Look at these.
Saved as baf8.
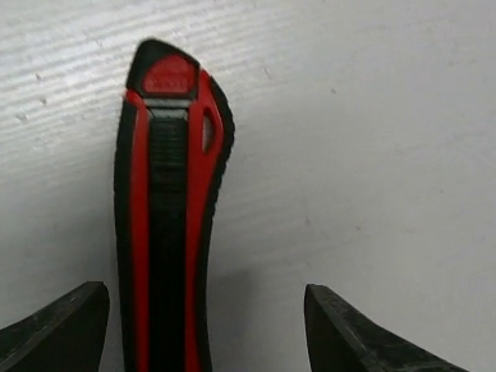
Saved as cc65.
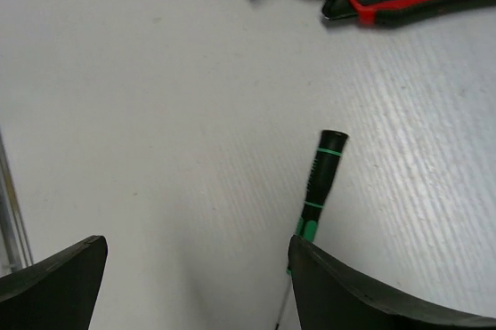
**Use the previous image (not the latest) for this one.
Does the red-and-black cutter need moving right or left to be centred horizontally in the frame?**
right

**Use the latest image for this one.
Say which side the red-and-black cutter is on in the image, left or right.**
right

